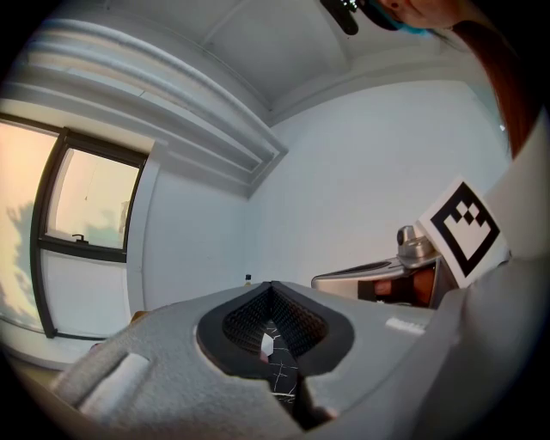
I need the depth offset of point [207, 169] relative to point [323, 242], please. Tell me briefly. Subtracting the depth of point [323, 242] from that of point [207, 169] gives 21.9 centimeters.
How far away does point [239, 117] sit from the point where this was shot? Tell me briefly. The camera sees point [239, 117] at a depth of 81.2 centimeters.
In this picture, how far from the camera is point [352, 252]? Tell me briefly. Point [352, 252] sits 74.8 centimeters from the camera.
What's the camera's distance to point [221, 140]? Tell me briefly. Point [221, 140] has a depth from the camera of 109.0 centimeters.
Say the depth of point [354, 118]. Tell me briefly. From where the picture was taken, point [354, 118] is about 84.6 centimeters away.
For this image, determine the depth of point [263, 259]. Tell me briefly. In camera coordinates, point [263, 259] has a depth of 119.0 centimeters.
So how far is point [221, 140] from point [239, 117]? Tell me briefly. Point [239, 117] lies at a distance from point [221, 140] of about 37.3 centimeters.
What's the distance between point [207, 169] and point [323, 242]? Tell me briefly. Straight-line distance, point [207, 169] to point [323, 242]: 118.7 centimeters.
